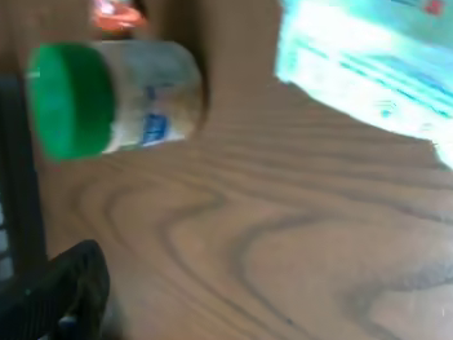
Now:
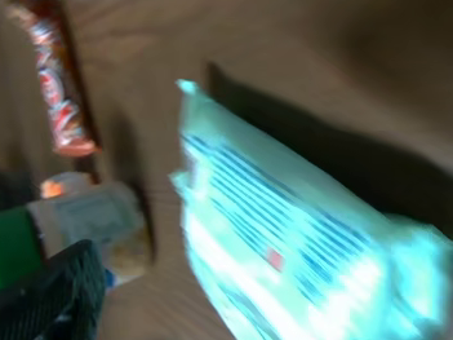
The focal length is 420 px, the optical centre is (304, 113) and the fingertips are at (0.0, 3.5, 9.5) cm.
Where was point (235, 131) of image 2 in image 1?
out of view
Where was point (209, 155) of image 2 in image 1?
out of view
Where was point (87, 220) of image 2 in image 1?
[151, 61]
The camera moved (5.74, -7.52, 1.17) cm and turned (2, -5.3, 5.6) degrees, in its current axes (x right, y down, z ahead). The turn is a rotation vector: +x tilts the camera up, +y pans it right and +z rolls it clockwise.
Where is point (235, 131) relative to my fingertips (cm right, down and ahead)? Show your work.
In image 1: out of view, so can't triangulate
Depth ≈ 14.4 cm
Right of the camera = (x − centre x) × depth / focal length = (235 − 304) × 14.4 / 420 = -2.4 cm
Down from the camera = (y − centre y) × depth / focal length = (131 − 113) × 14.4 / 420 = 0.6 cm
From the fingertips = (right, down, depth) − fingertips = (-2.4, 0.6, 14.4) − (0.0, 3.5, 9.5) = (-2.4, -2.9, 4.9) cm
Would the fingertips close on that exact spot? no
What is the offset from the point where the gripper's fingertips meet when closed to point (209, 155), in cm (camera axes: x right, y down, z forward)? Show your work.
In image 1: out of view, so can't triangulate
Depth ≈ 15.0 cm
Right of the camera = (x − centre x) × depth / focal length = (209 − 304) × 15.0 / 420 = -3.4 cm
Down from the camera = (y − centre y) × depth / focal length = (155 − 113) × 15.0 / 420 = 1.5 cm
From the fingertips = (right, down, depth) − fingertips = (-3.4, 1.5, 15.0) − (0.0, 3.5, 9.5) = (-3.4, -2.0, 5.5) cm
Would the fingertips close on that exact spot? no
